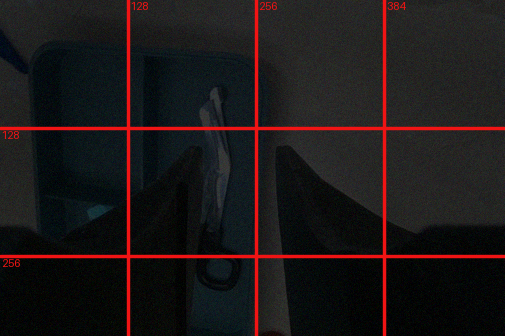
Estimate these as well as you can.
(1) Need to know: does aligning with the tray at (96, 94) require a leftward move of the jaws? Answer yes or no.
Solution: Yes
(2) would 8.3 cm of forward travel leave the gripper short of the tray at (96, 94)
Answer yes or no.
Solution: Yes
